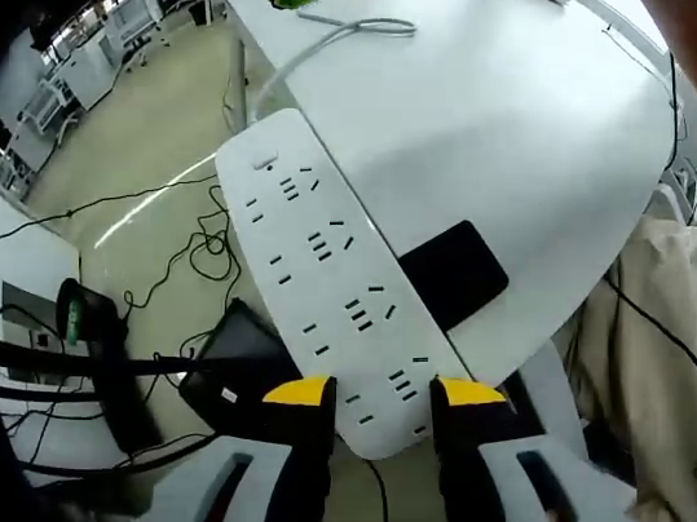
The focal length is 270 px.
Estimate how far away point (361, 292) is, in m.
0.135
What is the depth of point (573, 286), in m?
0.157
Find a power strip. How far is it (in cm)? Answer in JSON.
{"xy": [353, 323], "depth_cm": 13.1}
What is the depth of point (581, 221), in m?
0.175
